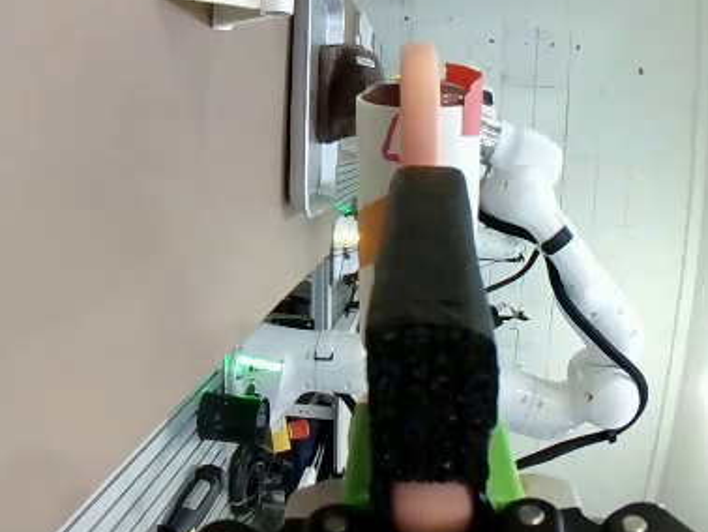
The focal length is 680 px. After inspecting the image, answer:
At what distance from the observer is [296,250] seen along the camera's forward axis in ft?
3.398

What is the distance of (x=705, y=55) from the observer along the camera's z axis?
3541 mm

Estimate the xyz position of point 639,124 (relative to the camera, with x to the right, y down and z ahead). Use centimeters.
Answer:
(168.5, -81.9, 371.3)

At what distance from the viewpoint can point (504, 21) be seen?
148.65 inches

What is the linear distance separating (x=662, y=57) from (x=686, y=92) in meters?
0.259

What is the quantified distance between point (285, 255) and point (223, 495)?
478 mm

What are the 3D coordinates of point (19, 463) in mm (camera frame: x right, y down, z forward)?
(-183, 110, 333)

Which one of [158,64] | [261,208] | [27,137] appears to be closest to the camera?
[27,137]

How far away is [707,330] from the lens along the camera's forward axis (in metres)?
3.425

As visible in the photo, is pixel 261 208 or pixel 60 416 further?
pixel 261 208

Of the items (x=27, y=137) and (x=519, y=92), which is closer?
(x=27, y=137)

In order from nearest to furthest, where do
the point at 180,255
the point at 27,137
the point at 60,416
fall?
the point at 27,137, the point at 60,416, the point at 180,255

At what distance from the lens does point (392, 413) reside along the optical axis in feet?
0.333

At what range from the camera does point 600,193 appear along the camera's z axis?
381.3cm

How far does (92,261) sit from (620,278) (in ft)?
12.640

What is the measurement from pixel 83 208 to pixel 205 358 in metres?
0.274

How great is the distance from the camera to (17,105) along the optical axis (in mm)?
313

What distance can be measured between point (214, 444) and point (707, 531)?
119.80 inches

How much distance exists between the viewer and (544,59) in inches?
148.42

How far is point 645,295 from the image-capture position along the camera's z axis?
381.7 cm

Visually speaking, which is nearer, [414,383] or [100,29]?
[414,383]

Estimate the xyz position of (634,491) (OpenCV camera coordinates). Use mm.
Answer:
(1781, 1475, 3971)

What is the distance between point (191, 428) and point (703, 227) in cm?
341.8
